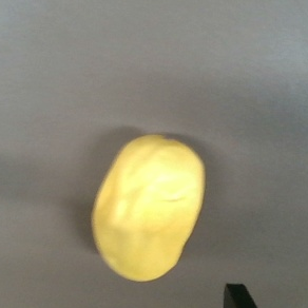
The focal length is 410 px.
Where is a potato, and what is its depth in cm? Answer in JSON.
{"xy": [148, 205], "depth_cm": 22.8}
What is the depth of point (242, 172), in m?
0.276
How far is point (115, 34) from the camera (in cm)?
25.2
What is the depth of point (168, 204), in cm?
23.0
